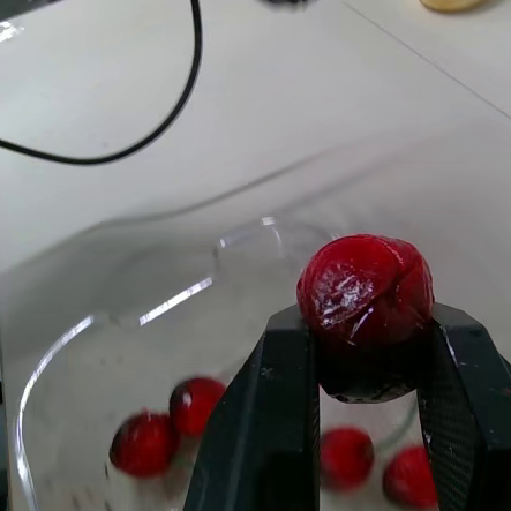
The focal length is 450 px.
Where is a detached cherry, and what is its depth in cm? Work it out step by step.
Position in the image: (346, 446)
Edge pixels: (346, 427), (346, 490)
Span in the image = 490 - 427 = 63 px
Real span ~ 2.6 cm
Distance from the camera = focal length * real span / span in the image = 450 * 2.6 / 63 = 18.6 cm
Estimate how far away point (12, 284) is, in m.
0.323
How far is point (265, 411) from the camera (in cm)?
6.3
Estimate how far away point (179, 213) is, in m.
0.331
